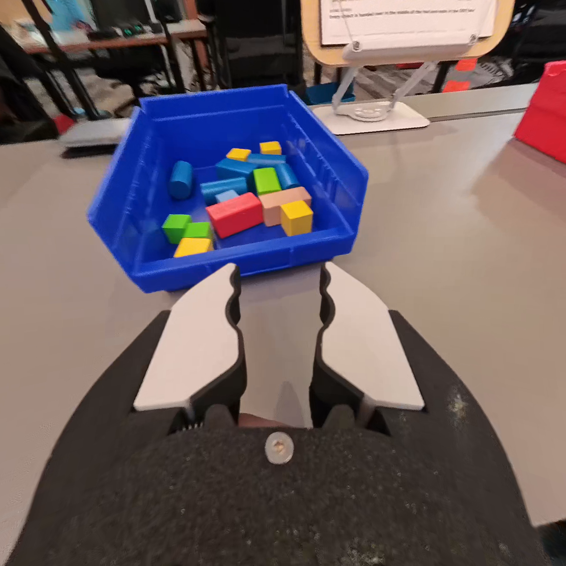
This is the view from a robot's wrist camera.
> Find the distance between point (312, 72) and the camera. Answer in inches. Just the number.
136.8
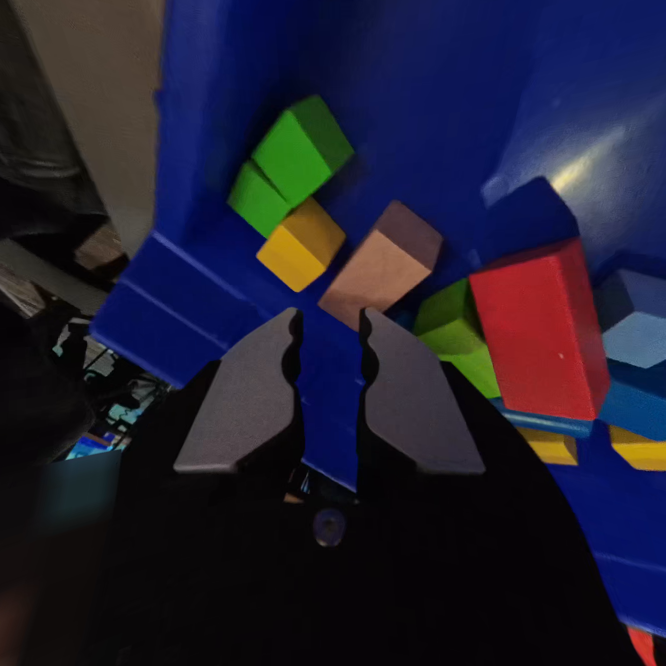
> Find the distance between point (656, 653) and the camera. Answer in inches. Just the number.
77.7
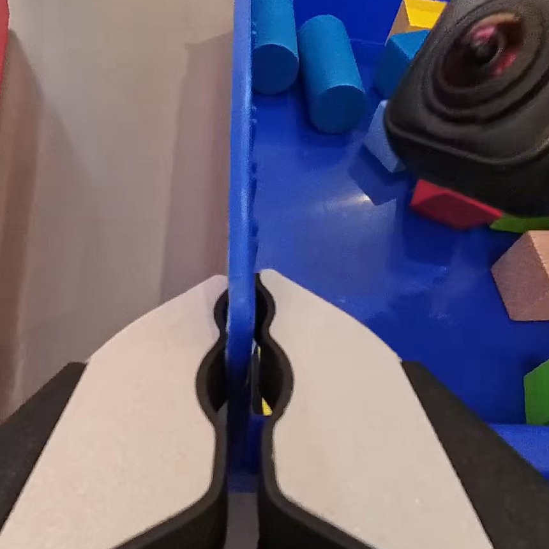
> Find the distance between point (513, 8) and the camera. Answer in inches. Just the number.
3.9
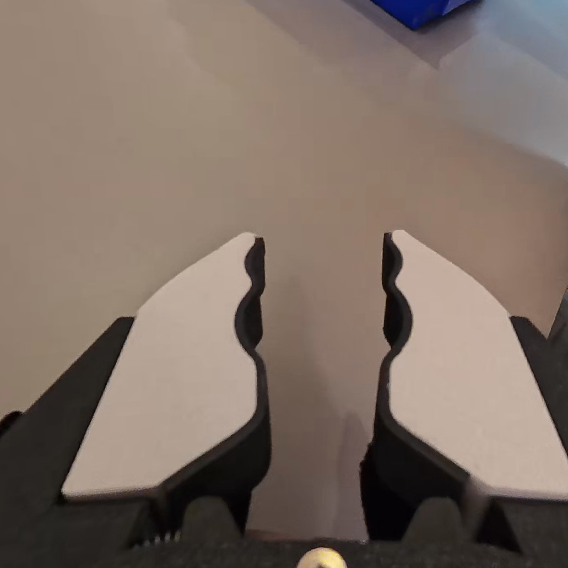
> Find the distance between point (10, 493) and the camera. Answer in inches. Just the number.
2.6
